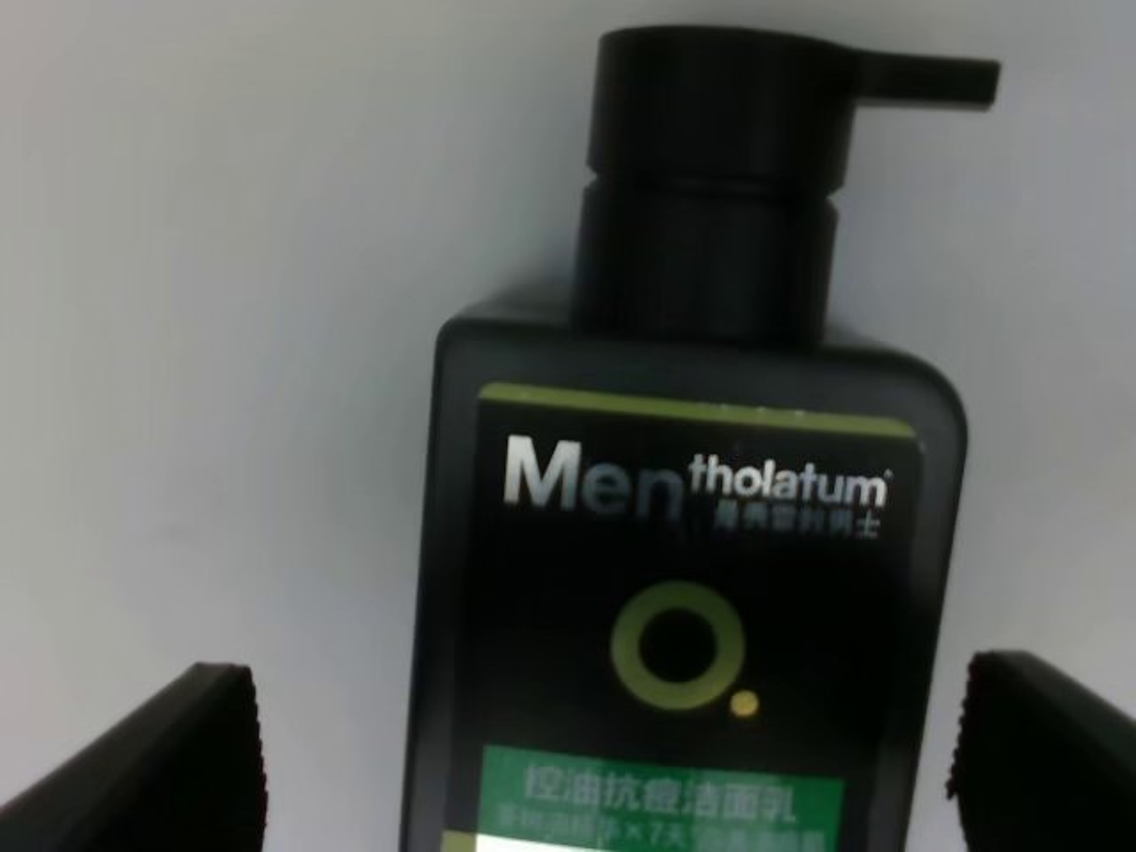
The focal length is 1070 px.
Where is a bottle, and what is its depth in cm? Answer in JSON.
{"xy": [684, 586], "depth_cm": 12.6}
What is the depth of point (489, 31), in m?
0.149
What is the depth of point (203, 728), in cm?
10.5
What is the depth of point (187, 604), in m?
0.165
